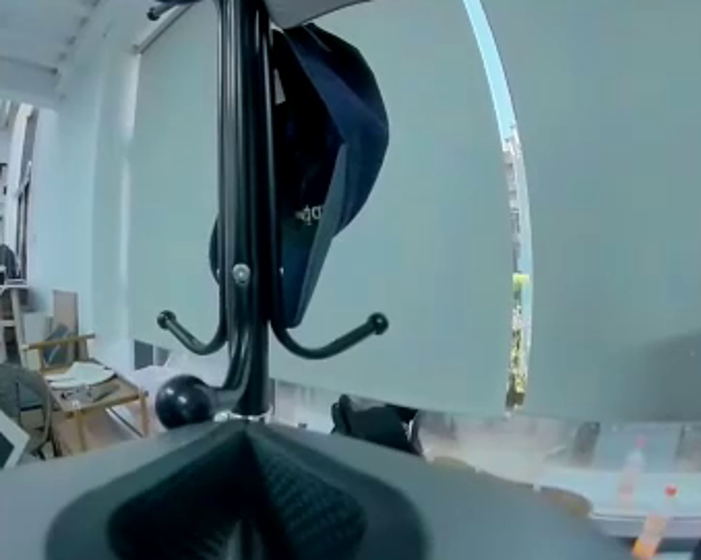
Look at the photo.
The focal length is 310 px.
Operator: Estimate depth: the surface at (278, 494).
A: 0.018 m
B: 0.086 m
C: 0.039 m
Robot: B: 0.086 m
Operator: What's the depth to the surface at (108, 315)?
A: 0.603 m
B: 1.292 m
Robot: B: 1.292 m
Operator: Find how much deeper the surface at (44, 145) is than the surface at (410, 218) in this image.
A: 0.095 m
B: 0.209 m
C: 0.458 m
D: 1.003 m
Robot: D: 1.003 m
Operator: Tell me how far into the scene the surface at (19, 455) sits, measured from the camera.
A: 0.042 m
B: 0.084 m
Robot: B: 0.084 m
